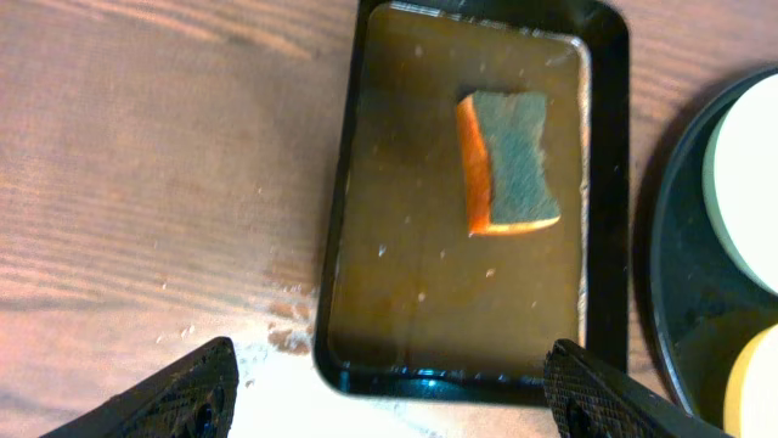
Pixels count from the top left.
[request] From the camera's point of view, which way should the gripper move to get away from the sponge, right or left?
[a] left
[b] right
[reply] a
[request] Would shifting the gripper slightly leftward, as seen by the camera, bring it nearer to the sponge?
[a] no
[b] yes
[reply] a
[request] After turning this image 90 degrees to the left, is the round tray near (714, 309) in the top or bottom half?
[a] top
[b] bottom
[reply] a
